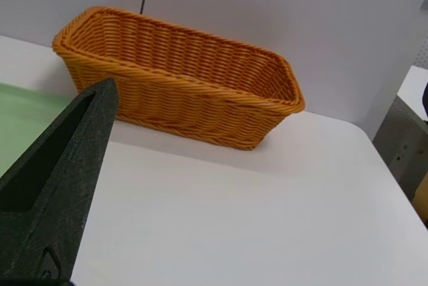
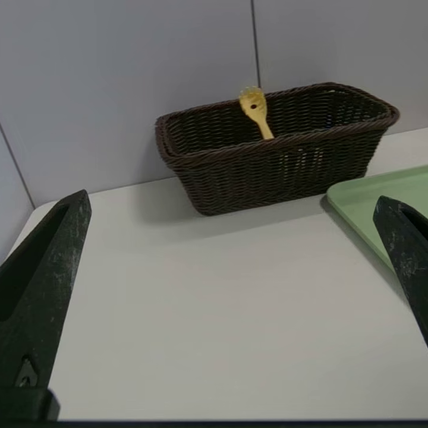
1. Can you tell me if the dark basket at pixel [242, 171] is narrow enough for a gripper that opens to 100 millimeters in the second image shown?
No
